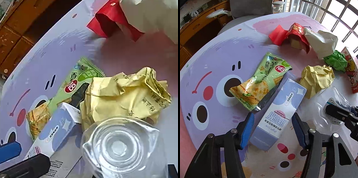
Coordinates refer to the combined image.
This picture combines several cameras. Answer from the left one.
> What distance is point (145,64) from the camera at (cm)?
approx. 16.0 centimeters
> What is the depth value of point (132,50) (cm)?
approx. 18.1 centimeters
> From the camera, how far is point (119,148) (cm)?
approx. 9.3 centimeters
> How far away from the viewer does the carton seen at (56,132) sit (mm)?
approx. 151 millimeters
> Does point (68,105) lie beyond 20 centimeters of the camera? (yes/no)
no
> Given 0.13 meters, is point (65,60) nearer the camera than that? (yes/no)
no
